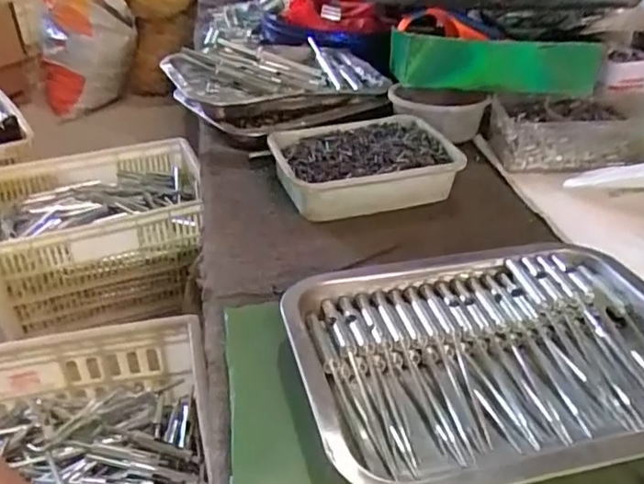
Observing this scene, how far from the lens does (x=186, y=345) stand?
0.85 m

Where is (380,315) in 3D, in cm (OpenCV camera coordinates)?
(4.1, 5.1, 42.4)

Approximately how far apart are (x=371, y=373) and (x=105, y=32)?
175.6cm

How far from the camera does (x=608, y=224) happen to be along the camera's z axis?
564mm

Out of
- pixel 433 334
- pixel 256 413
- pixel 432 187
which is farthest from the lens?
pixel 432 187

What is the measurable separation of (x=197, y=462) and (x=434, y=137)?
492mm

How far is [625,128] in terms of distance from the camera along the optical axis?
62.5cm

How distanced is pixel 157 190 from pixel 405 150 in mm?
825

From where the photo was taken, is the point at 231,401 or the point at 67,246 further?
the point at 67,246

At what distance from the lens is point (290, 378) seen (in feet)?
1.30

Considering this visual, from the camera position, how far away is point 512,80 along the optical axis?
0.76m

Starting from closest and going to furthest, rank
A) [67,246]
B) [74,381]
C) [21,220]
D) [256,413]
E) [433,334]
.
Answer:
[256,413] < [433,334] < [74,381] < [67,246] < [21,220]

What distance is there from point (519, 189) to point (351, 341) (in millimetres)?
313

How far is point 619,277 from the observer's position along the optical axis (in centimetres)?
44.7

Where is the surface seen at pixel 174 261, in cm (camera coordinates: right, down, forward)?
(-30.1, 4.0, 121.0)

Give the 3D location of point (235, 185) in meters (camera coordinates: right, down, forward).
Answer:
(-0.091, -0.059, 0.626)

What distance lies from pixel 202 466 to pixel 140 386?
182mm

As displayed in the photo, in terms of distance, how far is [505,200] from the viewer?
2.044 feet

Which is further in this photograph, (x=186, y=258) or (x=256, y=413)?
(x=186, y=258)

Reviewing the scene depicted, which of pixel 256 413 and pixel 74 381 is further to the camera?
pixel 74 381

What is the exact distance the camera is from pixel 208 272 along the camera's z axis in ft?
1.61

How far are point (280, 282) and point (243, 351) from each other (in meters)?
0.08

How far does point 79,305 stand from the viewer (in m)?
1.15
